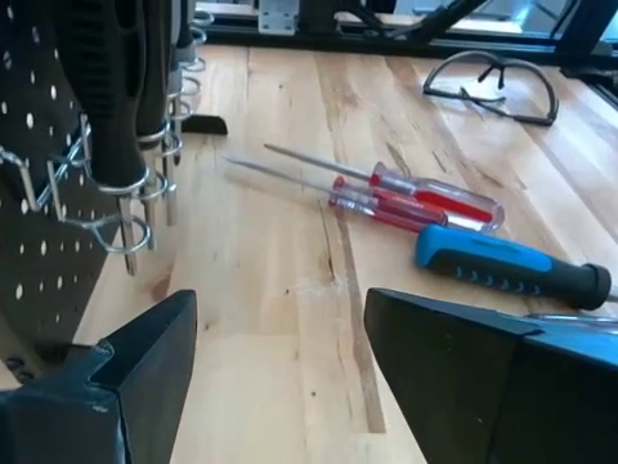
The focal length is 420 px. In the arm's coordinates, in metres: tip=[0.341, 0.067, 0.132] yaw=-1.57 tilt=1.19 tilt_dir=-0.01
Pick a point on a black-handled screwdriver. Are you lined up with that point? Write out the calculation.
Black-handled screwdriver: pixel (99, 25)
Going straight down, the gripper lands: below the picture
Gap right in the picture ≈ -0.056 m
Gap up in the picture ≈ 0.063 m
Picture right, in the arm's axes = (cos(yaw), sin(yaw)) = (cos(-1.57), sin(-1.57)) = (0.001, -1.000)
Picture up, in the arm's axes = (-sin(yaw), cos(yaw)) = (1.000, 0.001)
Move = gap right × picture right + gap up × picture up = -0.056 × (0.001, -1.000) + 0.063 × (1.000, 0.001) = (0.063, 0.056) m
Goal = tip + move = (0.341, 0.067) + (0.063, 0.056) = (0.404, 0.123) m
Distance to move = √(0.063² + 0.056²) = 0.084 m
Lined up (within 0.02 m)? 0.084 ≥ 0.02, so no
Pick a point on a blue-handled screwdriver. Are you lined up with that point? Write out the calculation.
Blue-handled screwdriver: pixel (471, 257)
Going straight down, the gripper lands: below the picture
Gap right in the picture ≈ 0.143 m
Gap up in the picture ≈ 0.132 m
Picture right, in the arm's axes = (cos(yaw), sin(yaw)) = (cos(-1.57), sin(-1.57)) = (0.001, -1.000)
Picture up, in the arm's axes = (-sin(yaw), cos(yaw)) = (1.000, 0.001)
Move = gap right × picture right + gap up × picture up = 0.143 × (0.001, -1.000) + 0.132 × (1.000, 0.001) = (0.132, -0.143) m
Goal = tip + move = (0.341, 0.067) + (0.132, -0.143) = (0.473, -0.076) m
Distance to move = √(0.132² + (-0.143)²) = 0.195 m
Lined up (within 0.02 m)? 0.195 ≥ 0.02, so no
